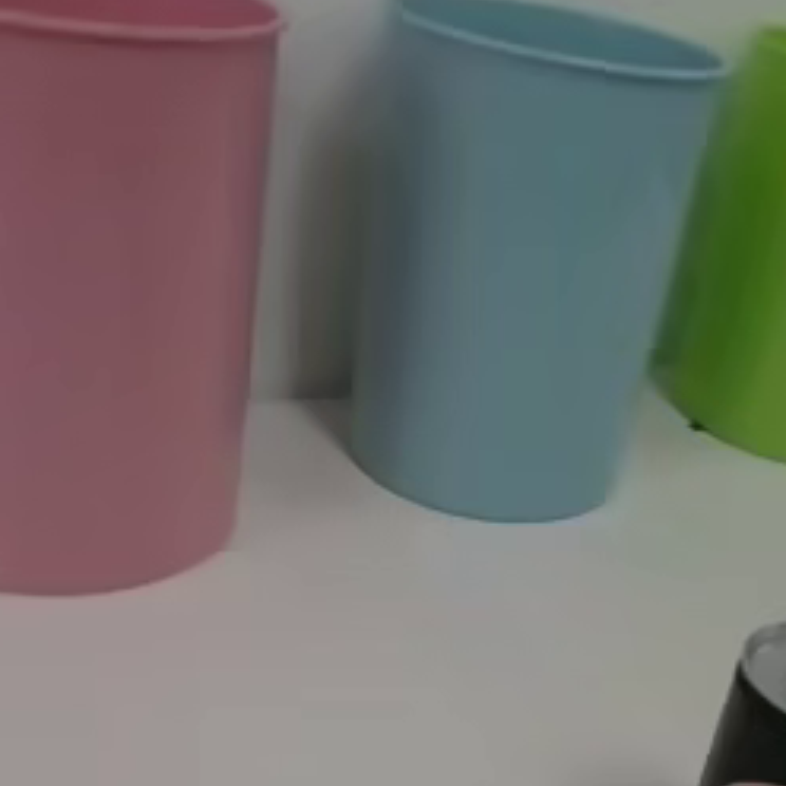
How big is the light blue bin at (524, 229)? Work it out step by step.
True size ~ 26.5 cm
Edge pixels: (478, 513), (561, 10)
Apparent size = sqrt((561 - 478)**2 + (513 - 10)**2) = 510 px
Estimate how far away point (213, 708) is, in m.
0.471
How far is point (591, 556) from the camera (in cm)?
61.7
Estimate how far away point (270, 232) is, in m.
0.651
